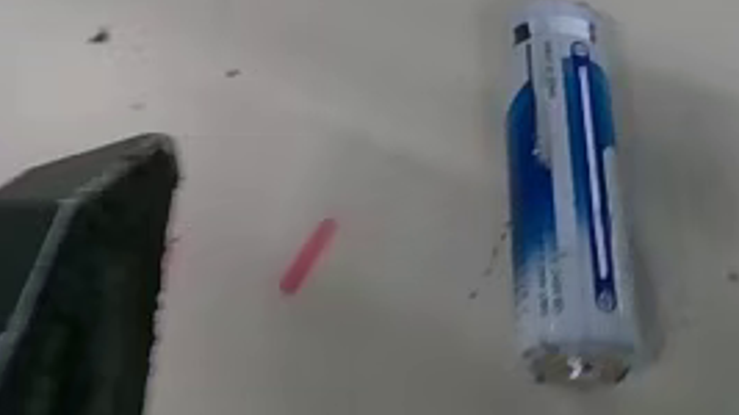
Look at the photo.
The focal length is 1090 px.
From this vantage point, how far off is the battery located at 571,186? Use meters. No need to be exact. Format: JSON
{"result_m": 0.13}
